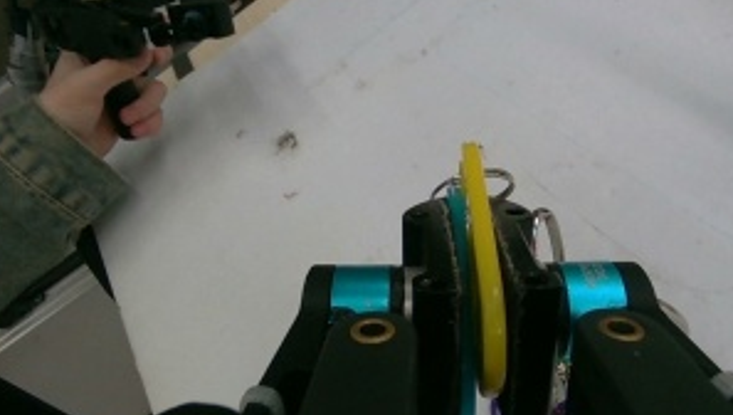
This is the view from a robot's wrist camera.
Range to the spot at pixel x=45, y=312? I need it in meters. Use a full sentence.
The camera is separated from the spot at pixel x=45, y=312 by 1.563 meters.
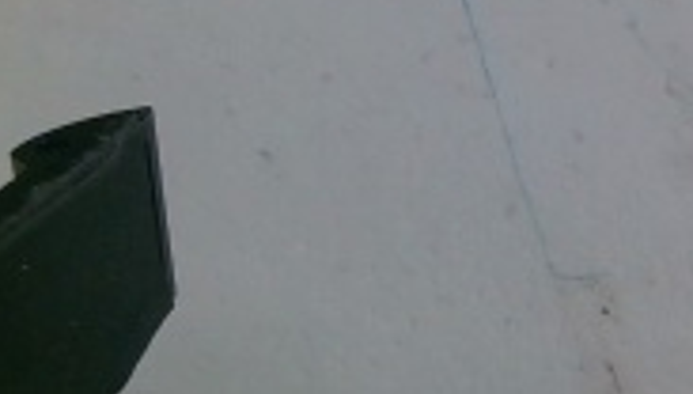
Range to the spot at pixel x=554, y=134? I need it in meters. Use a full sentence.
The camera is separated from the spot at pixel x=554, y=134 by 0.214 meters.
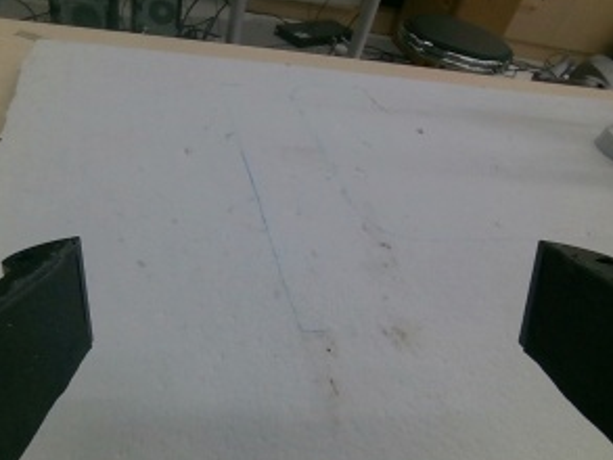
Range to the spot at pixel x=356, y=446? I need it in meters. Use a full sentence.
The camera is separated from the spot at pixel x=356, y=446 by 0.158 meters.
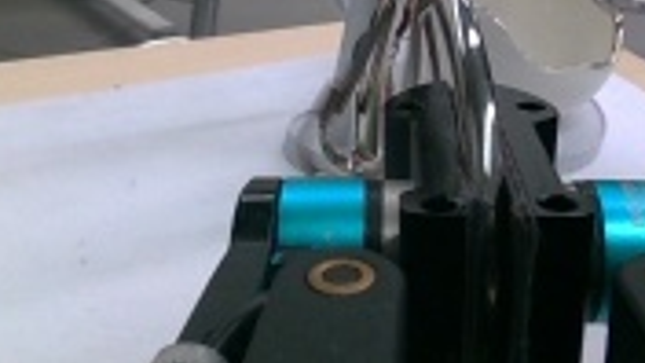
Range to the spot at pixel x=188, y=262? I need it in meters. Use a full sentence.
The camera is separated from the spot at pixel x=188, y=262 by 0.365 meters.
